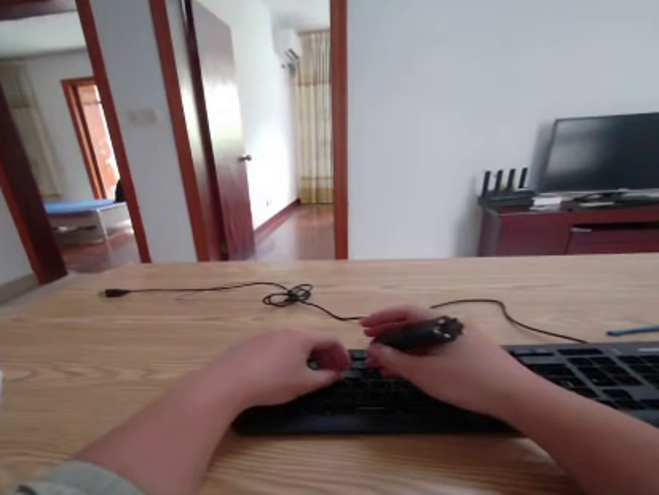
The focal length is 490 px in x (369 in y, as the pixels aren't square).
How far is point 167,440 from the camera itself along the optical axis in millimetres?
270

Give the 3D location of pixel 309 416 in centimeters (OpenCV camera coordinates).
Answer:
(-1.4, 17.8, 37.3)

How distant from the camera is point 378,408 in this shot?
0.383m

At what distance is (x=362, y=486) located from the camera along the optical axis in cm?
29.5

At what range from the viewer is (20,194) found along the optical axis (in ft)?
9.433

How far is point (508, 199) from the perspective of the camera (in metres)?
2.579

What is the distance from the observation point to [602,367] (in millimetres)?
446

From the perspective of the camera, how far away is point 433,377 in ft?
1.123

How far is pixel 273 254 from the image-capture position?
4.601 meters

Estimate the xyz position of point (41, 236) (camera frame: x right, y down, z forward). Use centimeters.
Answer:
(-180.6, -10.5, 298.2)

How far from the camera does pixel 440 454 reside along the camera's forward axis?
33.2cm
